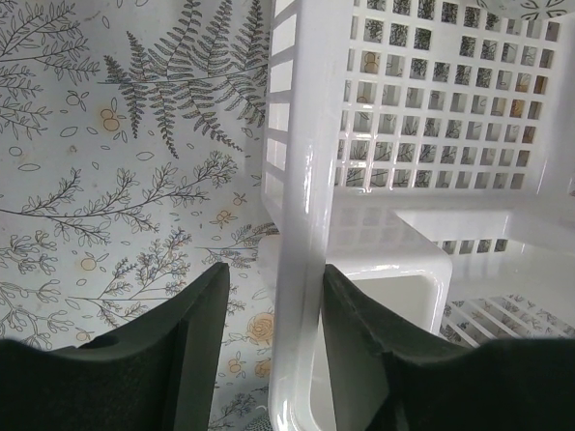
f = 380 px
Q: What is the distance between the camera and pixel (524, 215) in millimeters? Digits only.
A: 292
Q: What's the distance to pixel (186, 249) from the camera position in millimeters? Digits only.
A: 265
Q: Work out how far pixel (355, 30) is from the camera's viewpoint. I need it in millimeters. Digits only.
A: 252
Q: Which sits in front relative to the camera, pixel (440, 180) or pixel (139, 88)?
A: pixel (139, 88)
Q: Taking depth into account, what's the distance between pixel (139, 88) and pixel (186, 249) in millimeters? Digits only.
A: 110
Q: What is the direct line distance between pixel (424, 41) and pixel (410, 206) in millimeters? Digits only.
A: 118
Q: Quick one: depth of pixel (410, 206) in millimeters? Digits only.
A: 276
